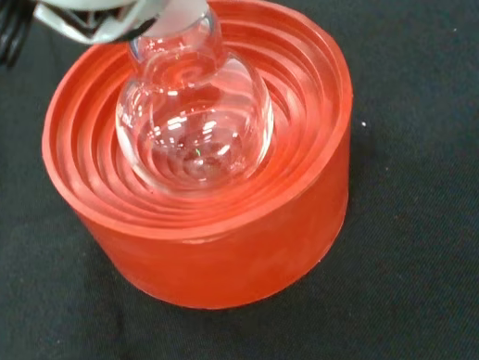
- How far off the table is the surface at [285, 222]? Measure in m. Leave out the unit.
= 0.040
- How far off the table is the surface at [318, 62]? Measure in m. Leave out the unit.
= 0.047
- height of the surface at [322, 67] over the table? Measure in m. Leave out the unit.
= 0.047
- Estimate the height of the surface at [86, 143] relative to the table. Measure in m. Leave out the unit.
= 0.042
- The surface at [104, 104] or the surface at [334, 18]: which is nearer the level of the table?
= surface at [334, 18]
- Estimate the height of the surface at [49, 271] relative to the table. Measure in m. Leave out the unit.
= 0.000
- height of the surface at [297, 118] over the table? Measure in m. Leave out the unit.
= 0.038
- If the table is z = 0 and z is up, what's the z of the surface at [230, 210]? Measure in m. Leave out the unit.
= 0.043
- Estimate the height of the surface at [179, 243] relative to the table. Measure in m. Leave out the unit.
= 0.048
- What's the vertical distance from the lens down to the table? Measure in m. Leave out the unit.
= 0.173
